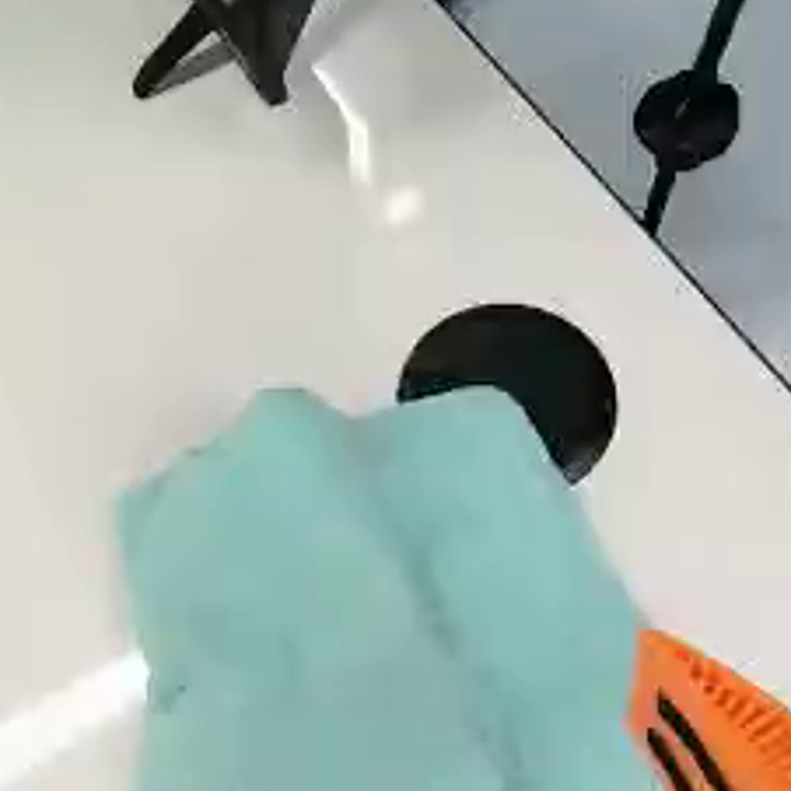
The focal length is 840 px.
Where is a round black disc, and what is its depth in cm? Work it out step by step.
Position in the image: (530, 355)
Edges: (428, 334), (615, 422)
Span in pixels = sqrt((615 - 428)^2 + (422 - 334)^2) = 207 px
Real span: about 8.4 cm
Distance from the camera = focal length * real span / span in pixels = 840 * 8.4 / 207 = 34.1 cm
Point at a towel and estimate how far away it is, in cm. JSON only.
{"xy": [390, 782], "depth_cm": 27.0}
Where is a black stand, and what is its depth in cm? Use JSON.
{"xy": [687, 117], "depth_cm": 38.9}
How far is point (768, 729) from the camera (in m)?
0.137
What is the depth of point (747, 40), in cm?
128.1
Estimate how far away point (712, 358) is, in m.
0.342
